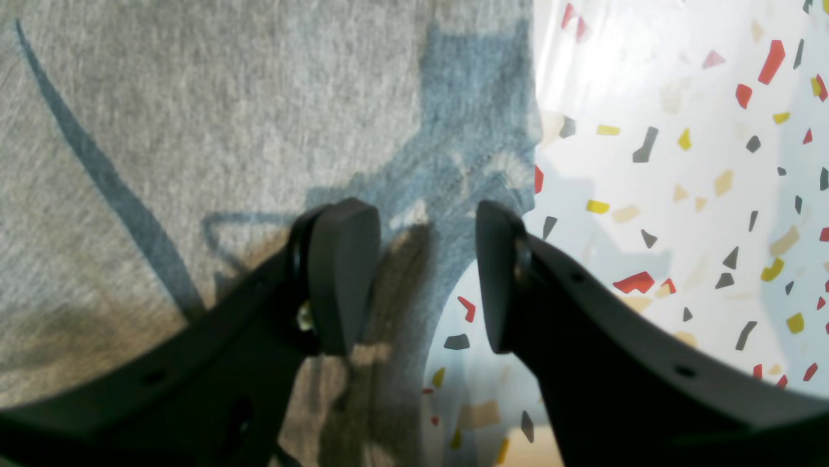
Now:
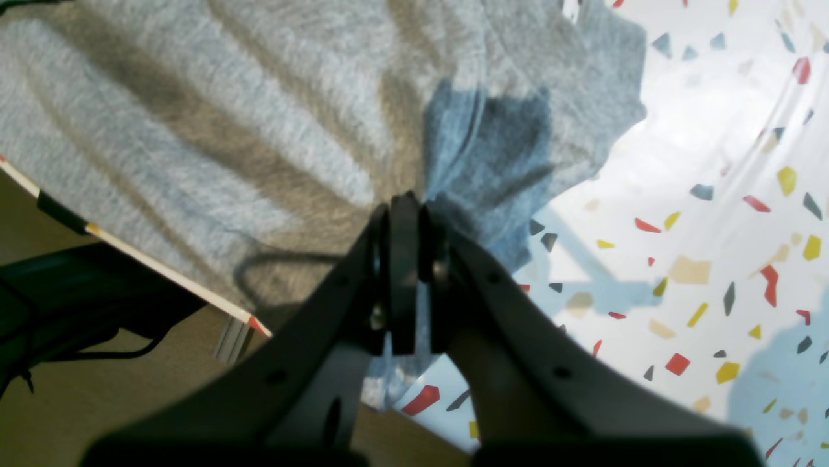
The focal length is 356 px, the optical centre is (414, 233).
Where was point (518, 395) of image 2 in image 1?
on the gripper
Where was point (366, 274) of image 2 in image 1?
on the gripper
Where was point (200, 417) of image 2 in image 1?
on the gripper
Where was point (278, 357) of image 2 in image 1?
on the gripper
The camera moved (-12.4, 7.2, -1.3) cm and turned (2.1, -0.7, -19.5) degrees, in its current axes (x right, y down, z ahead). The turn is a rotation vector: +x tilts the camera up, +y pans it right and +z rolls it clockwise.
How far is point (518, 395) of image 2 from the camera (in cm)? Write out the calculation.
Match in image 1: it moves with the camera, so can't triangulate
Estimated depth ≈ 6.1 cm
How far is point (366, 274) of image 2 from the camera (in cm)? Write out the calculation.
Match in image 1: it moves with the camera, so can't triangulate
Estimated depth ≈ 8.7 cm
